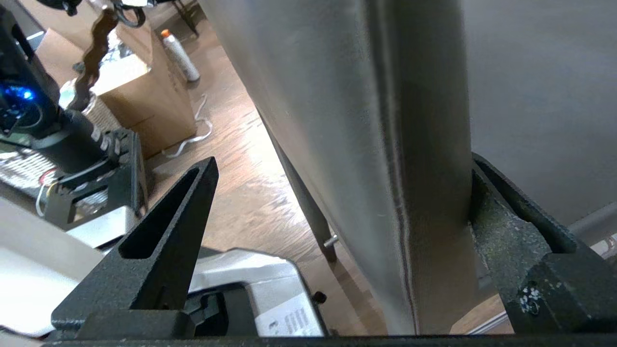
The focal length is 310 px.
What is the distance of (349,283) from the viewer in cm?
77.8

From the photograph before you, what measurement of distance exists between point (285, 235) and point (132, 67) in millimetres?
725

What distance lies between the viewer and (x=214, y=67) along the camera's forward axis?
5.101 feet

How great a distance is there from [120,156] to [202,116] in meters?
0.843

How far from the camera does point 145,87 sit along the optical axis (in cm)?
104.1

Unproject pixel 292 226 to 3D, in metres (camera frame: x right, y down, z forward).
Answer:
(-0.050, 0.146, 0.924)

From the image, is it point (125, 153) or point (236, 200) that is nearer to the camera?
point (125, 153)

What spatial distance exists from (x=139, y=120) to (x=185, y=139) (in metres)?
0.197

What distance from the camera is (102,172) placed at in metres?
0.512

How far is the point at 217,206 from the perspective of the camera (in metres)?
1.063

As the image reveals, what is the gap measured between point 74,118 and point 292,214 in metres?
0.597

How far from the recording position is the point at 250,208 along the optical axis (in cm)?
100.7

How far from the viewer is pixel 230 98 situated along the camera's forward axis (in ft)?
4.491

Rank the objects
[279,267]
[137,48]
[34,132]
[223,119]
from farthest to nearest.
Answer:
[223,119] → [137,48] → [279,267] → [34,132]

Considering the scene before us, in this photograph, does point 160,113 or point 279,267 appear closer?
point 279,267

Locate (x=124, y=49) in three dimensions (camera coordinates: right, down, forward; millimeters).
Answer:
(-581, -400, 972)

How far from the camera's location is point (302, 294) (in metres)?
0.534

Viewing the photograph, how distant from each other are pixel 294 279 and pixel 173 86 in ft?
3.320

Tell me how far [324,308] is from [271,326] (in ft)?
0.934

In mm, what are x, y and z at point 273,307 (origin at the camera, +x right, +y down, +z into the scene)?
(-63, 220, 531)

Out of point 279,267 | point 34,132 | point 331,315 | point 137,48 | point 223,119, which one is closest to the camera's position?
point 34,132

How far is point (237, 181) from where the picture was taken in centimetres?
108.6
